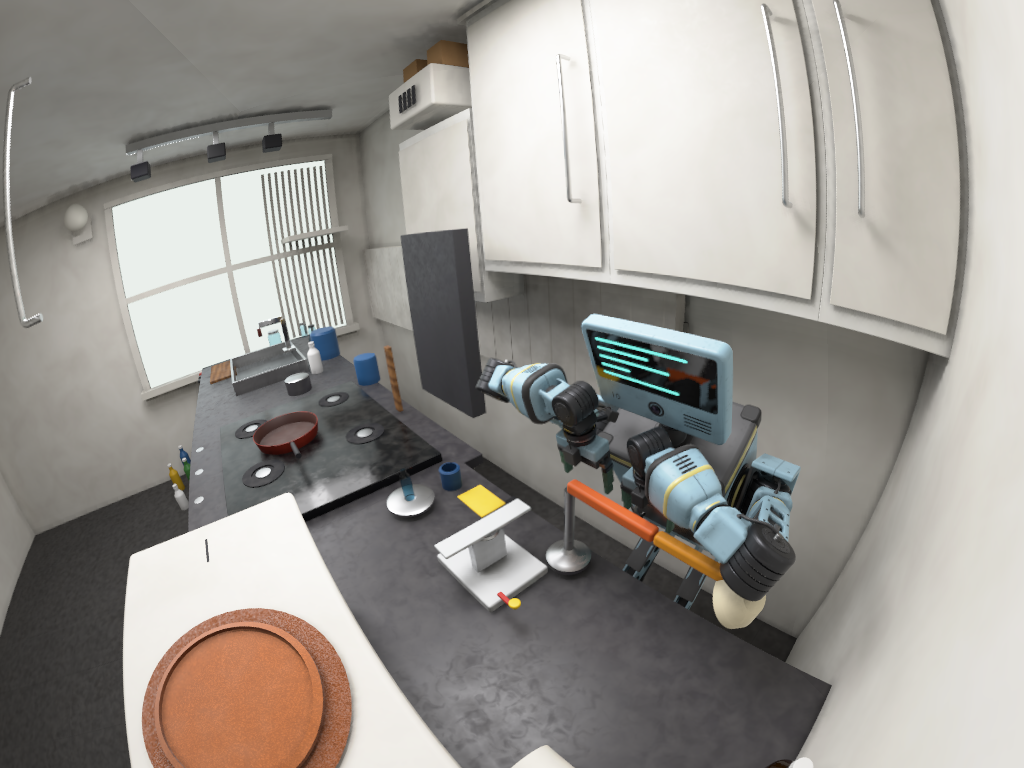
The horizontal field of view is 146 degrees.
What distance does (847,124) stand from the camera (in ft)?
1.736

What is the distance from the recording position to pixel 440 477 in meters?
1.228

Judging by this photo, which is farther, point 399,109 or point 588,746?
point 399,109

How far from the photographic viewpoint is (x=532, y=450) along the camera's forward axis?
2.458 m

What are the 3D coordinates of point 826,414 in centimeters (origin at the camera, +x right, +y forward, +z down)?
(104.6, 105.3, 10.1)

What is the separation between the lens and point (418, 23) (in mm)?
1285

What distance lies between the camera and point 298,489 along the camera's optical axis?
1.189 m

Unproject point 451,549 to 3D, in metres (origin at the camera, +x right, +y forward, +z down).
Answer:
(-0.129, 0.803, 0.353)

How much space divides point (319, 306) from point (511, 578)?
3.242m

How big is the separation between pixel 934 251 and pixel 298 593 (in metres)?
1.310

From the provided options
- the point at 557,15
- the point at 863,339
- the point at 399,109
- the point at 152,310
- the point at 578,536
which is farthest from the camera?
the point at 152,310

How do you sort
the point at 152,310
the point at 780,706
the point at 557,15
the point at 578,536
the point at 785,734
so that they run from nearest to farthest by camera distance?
the point at 785,734, the point at 780,706, the point at 557,15, the point at 578,536, the point at 152,310

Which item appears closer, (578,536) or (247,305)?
(578,536)

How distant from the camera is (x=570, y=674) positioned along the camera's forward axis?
63.8 centimetres

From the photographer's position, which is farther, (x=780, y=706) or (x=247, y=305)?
(x=247, y=305)

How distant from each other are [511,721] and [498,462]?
2.290m

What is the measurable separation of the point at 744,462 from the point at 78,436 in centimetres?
449.4

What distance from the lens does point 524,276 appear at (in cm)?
190.6

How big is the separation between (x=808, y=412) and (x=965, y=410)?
784 mm

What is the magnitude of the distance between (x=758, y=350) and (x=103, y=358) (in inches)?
171.25

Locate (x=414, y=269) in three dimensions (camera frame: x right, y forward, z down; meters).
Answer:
(-0.431, 1.696, -0.506)

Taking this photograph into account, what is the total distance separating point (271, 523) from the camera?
57.7 cm

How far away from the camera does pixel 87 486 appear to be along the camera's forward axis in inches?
83.15
